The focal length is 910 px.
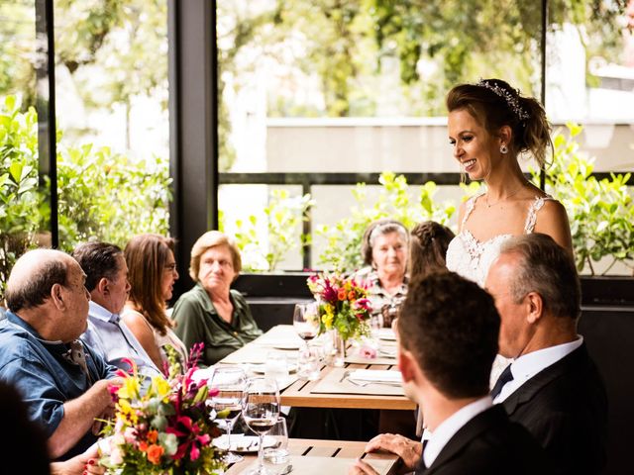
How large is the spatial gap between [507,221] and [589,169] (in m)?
2.64

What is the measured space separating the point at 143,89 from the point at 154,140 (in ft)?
1.18

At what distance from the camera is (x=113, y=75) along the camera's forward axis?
5.53m

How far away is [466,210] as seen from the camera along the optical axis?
3.86 m

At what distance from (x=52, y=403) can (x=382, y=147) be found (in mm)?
4188

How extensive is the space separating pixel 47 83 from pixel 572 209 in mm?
3422

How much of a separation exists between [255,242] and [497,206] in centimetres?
310

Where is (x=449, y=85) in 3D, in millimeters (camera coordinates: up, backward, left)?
(1080, -6457, -939)

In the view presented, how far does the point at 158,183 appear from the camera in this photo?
20.1ft

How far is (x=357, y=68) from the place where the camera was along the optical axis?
21.6 feet

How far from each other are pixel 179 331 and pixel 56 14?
5.98 ft

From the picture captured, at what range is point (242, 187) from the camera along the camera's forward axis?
6.55 m

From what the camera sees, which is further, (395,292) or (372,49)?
(372,49)

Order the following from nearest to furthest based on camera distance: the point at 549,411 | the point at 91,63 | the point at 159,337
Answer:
the point at 549,411 < the point at 159,337 < the point at 91,63

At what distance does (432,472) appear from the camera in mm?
1744

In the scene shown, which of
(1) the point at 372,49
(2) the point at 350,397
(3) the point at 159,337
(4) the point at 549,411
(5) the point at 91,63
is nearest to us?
(4) the point at 549,411

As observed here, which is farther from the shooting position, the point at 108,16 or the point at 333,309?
the point at 108,16

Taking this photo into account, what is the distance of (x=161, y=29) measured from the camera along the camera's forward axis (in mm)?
6180

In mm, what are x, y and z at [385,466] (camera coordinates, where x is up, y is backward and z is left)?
(-656, -2600, -197)

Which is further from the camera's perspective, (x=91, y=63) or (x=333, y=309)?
(x=91, y=63)

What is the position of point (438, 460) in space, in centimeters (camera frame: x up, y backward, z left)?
(-42, -173, -23)

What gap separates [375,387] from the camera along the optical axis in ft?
12.2

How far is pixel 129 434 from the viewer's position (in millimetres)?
1978
